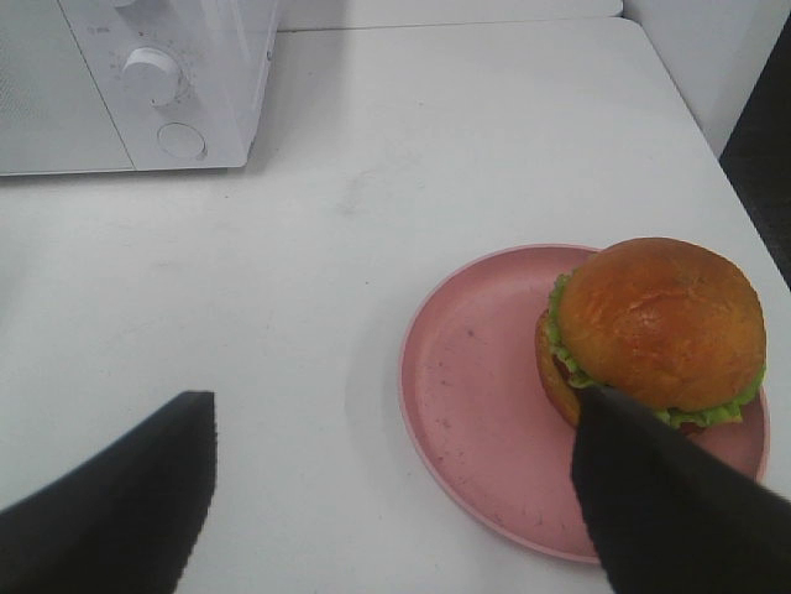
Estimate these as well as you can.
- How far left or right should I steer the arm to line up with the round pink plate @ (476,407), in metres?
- Right 0.053 m
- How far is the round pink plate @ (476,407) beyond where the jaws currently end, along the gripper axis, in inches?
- Around 8.6 in
